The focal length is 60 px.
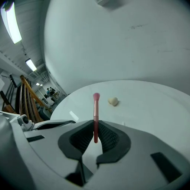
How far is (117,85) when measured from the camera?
38.1cm

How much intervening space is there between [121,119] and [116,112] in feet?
0.138

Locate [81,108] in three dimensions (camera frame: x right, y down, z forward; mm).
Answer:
(-93, 96, 376)

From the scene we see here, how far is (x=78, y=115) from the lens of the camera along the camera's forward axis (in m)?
0.336

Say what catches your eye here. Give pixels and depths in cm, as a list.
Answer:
- beige makeup sponge (113, 101): 25.1 cm
- pink makeup brush (95, 111): 12.5 cm

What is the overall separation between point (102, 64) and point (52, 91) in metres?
4.724

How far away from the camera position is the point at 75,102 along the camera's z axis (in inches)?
19.79

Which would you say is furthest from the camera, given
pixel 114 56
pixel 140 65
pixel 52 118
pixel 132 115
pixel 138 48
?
pixel 52 118

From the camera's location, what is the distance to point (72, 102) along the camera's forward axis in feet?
1.729

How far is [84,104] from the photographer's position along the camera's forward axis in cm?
40.2

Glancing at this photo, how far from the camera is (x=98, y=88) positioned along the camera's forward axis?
1.616 ft

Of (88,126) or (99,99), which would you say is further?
(99,99)

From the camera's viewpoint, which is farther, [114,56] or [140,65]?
[114,56]

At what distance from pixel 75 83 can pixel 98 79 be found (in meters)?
0.679

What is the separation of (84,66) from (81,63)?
6.3 cm

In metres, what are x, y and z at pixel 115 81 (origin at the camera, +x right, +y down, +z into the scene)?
(0.169, -0.108, 0.438)

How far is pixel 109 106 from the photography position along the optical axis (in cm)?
27.6

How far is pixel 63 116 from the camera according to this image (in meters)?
0.404
